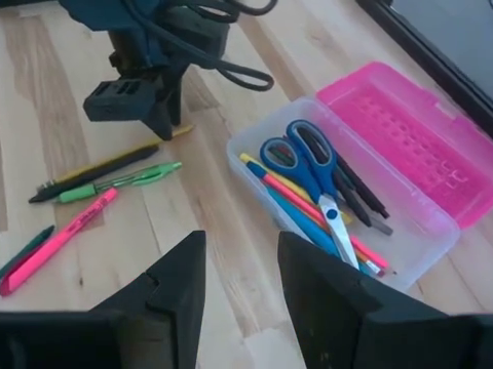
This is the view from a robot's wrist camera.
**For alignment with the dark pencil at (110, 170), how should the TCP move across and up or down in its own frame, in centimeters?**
12cm to the left, 6cm down

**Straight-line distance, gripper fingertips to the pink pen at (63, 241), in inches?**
10in

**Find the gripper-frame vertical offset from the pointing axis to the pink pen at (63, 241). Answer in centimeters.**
11cm down

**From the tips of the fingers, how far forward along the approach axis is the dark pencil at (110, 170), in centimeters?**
25cm

